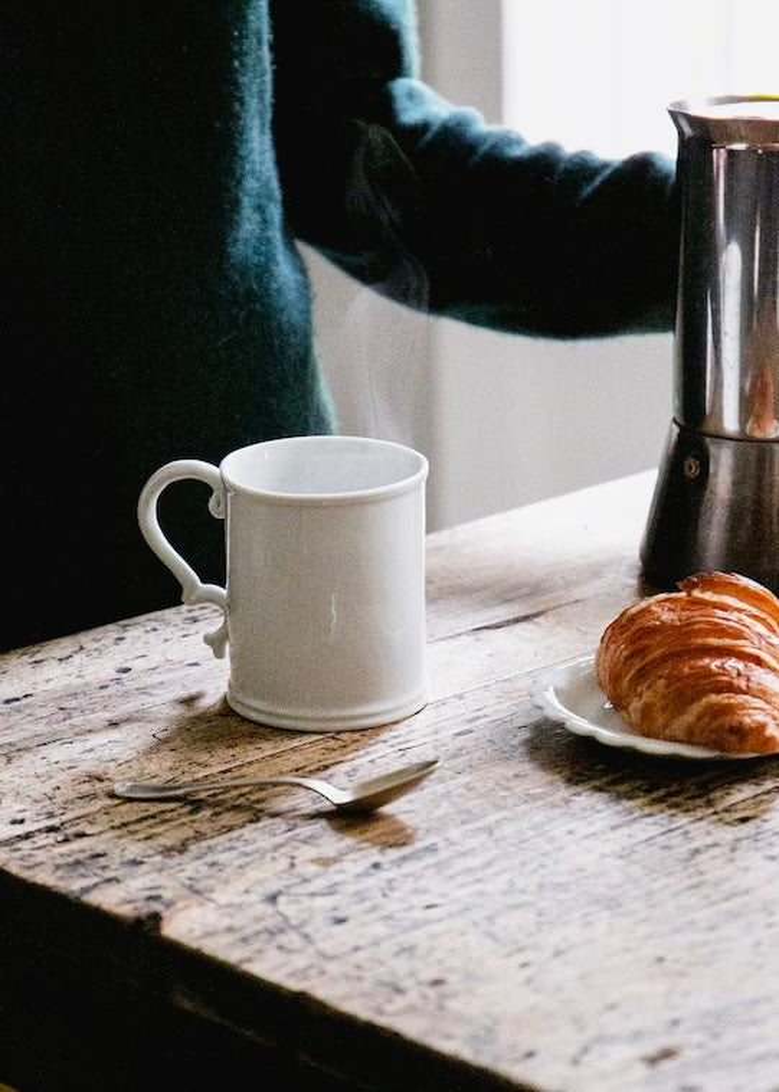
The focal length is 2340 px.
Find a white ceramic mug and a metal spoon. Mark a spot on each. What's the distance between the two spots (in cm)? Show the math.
White ceramic mug: at (314, 578), depth ≈ 95.8 cm
Metal spoon: at (330, 793), depth ≈ 91.0 cm
Gap in the image plane ≈ 8.3 cm
Depth gap = 95.8 - 91.0 = 4.8 cm
Straight-line distance = √(gap in the image plane² + depth gap²) = √(8.3² + 4.8²) = 9.6 cm
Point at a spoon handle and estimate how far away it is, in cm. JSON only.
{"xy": [197, 787], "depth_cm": 92.0}
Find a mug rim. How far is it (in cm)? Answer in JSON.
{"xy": [333, 494], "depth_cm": 95.0}
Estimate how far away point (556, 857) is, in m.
0.869
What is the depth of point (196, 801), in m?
0.922
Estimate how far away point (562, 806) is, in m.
0.911
